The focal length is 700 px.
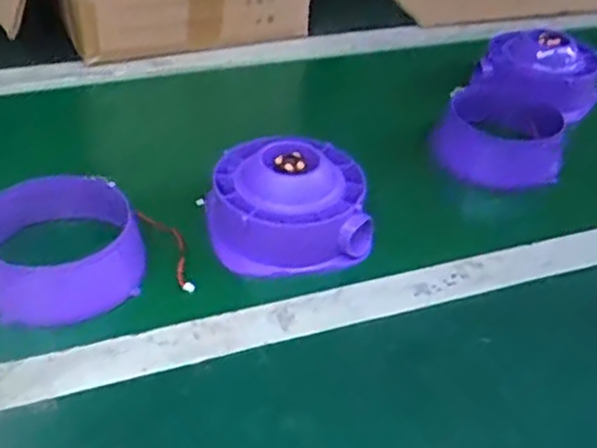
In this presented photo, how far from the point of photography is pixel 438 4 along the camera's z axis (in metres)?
1.365

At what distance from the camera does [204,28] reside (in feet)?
2.710

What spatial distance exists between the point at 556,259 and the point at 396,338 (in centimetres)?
18.4

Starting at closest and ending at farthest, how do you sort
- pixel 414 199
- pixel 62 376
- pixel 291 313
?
pixel 62 376, pixel 291 313, pixel 414 199

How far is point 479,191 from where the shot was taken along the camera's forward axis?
2.304 feet

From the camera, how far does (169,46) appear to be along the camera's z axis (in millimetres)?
835

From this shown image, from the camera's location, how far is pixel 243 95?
90.2 centimetres

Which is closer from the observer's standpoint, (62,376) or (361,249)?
(62,376)

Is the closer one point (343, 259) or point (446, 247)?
point (343, 259)

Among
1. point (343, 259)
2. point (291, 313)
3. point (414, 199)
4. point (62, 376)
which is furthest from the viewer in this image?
point (414, 199)

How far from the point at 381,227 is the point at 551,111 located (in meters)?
0.246

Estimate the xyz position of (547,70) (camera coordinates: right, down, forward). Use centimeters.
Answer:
(28.1, -17.3, 78.7)

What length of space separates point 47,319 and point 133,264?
7.4cm

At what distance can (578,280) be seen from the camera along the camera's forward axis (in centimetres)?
57.9

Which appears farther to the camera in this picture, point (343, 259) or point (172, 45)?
point (172, 45)

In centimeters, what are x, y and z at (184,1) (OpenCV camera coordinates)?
(-12.6, -24.5, 76.6)

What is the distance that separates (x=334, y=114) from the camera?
2.725 feet

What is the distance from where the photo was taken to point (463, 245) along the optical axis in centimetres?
77.2

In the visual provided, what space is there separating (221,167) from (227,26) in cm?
30.9

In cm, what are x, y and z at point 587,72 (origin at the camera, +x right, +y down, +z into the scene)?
(32.3, -17.0, 78.0)

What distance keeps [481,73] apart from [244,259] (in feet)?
1.284

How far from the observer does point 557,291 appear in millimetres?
578

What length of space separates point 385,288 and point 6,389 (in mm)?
282
